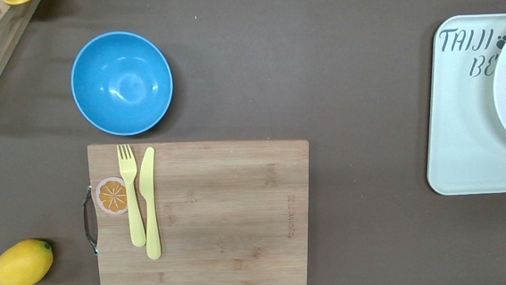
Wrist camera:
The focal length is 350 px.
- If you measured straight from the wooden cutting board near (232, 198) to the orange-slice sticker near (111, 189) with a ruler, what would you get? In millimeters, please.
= 185
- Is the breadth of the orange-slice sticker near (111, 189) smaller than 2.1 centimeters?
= Nope.
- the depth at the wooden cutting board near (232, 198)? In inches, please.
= 20.9
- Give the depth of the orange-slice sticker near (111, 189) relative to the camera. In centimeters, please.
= 52.3
